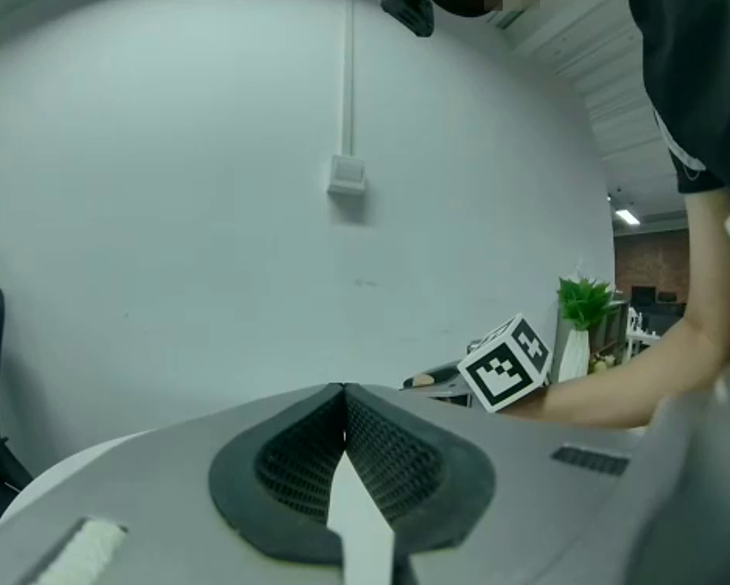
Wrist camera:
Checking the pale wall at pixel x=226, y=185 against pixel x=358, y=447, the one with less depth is pixel x=358, y=447.
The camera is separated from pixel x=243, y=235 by 484 mm.
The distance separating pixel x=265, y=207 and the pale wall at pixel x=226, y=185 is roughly 110 mm.
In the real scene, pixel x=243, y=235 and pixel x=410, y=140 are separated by 542 mm, point to point.
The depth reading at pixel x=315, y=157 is 524 mm.
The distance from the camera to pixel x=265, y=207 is 496 mm.
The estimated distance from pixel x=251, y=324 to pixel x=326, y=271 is 218 mm.
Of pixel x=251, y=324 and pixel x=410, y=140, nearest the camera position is pixel x=251, y=324.
